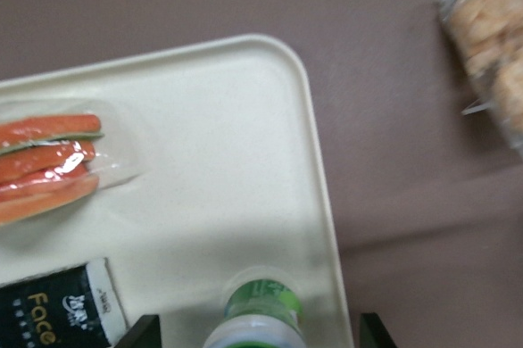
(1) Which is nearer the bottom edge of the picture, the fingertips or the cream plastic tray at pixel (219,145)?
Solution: the fingertips
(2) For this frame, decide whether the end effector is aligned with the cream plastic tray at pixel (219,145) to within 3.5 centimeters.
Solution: no
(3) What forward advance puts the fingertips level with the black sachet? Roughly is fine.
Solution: 5 centimeters
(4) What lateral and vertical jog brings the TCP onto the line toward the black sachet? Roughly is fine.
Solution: left by 13 centimeters, down by 2 centimeters
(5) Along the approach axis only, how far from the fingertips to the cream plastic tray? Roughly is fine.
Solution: 8 centimeters
